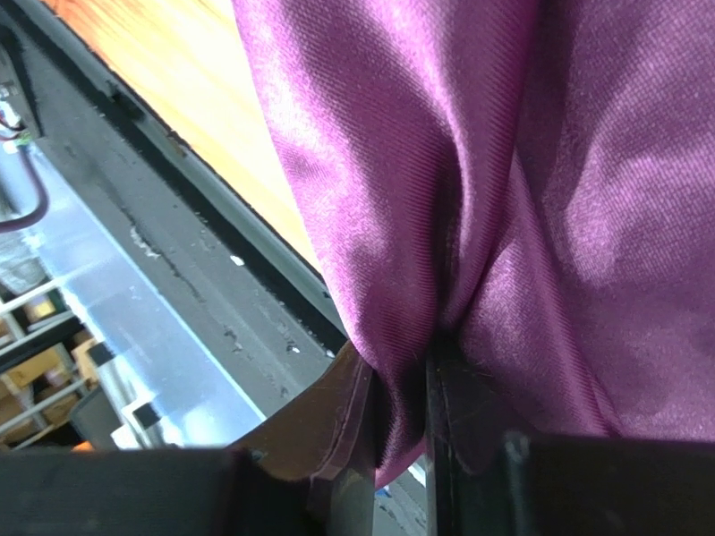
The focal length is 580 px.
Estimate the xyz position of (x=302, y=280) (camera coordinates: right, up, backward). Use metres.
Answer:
(-0.021, -0.005, -0.224)

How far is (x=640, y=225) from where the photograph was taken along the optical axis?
0.09 m

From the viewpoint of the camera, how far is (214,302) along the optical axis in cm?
29.4

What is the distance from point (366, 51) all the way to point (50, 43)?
293mm

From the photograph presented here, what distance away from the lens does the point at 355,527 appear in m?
0.09

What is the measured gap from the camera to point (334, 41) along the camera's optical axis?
93 mm

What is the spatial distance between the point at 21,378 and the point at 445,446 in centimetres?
528.9

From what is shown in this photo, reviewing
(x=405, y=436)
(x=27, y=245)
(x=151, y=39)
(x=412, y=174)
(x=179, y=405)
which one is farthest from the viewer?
(x=27, y=245)

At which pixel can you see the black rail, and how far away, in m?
(172,262), 0.318 m

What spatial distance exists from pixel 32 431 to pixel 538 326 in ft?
17.30

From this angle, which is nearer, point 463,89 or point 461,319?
point 463,89

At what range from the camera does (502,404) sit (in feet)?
0.30

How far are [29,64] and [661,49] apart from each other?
36.7 cm

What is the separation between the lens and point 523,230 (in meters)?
0.10

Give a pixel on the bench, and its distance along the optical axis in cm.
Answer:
(158,34), 20.0 cm

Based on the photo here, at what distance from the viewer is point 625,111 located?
3.21 inches

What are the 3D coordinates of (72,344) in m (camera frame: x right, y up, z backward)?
(-2.265, -0.617, -4.760)

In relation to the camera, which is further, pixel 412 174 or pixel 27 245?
pixel 27 245

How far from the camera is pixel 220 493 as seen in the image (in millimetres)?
37
